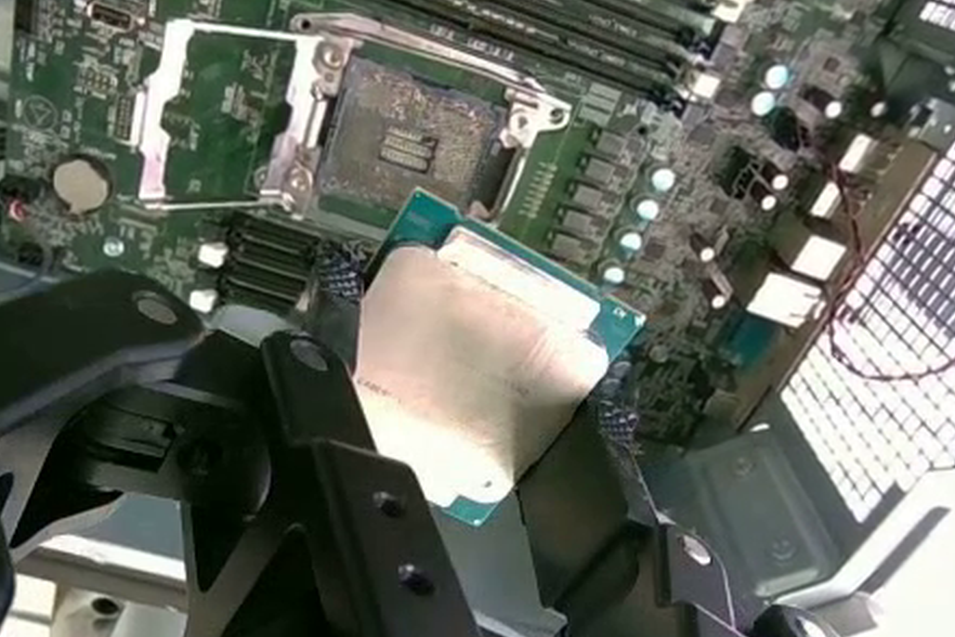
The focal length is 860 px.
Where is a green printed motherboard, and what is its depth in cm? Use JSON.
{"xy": [611, 83], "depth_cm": 29.9}
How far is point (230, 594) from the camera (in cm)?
9.9
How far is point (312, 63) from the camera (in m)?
0.294
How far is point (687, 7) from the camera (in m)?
0.283
